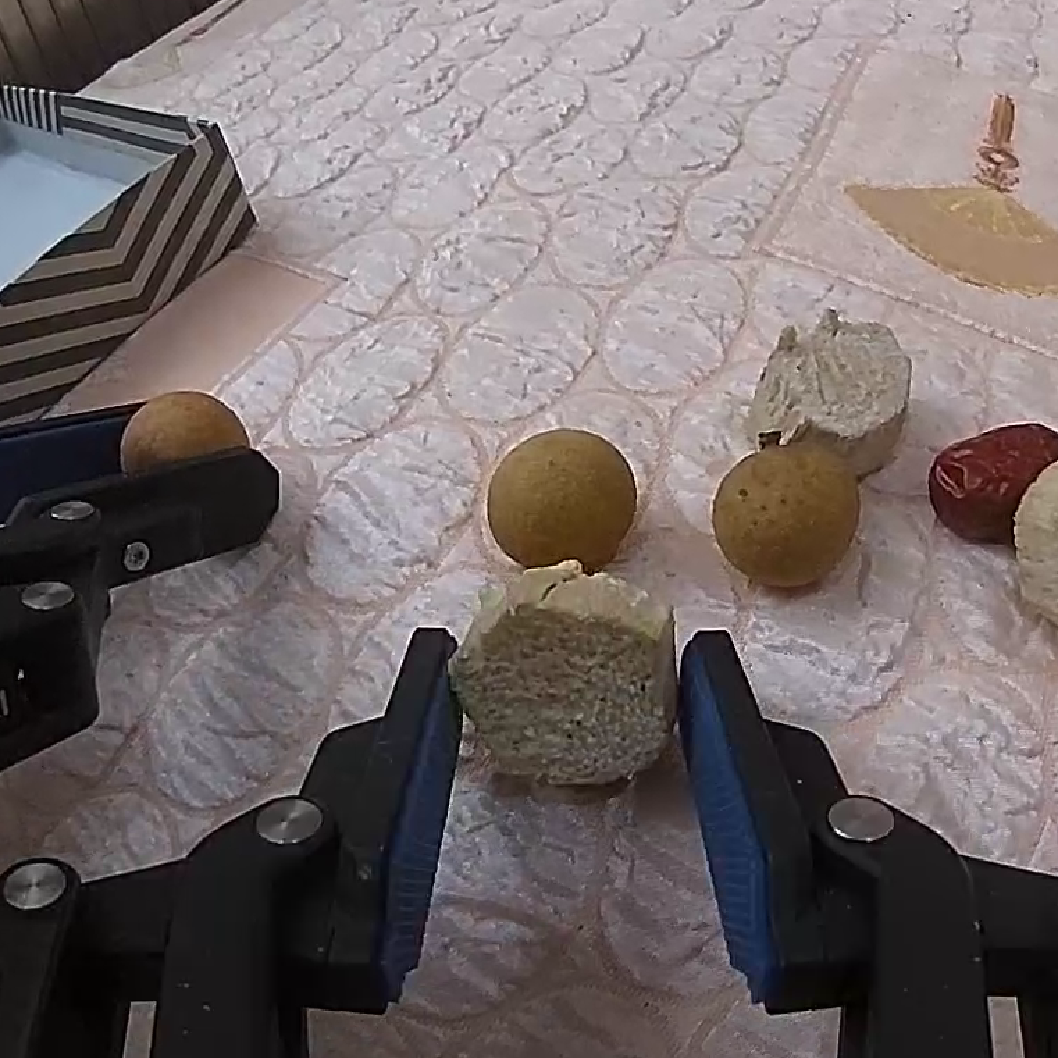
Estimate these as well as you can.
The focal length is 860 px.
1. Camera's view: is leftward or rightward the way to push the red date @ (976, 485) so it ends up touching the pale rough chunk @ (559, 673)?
leftward
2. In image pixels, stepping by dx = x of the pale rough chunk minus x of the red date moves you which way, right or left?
left
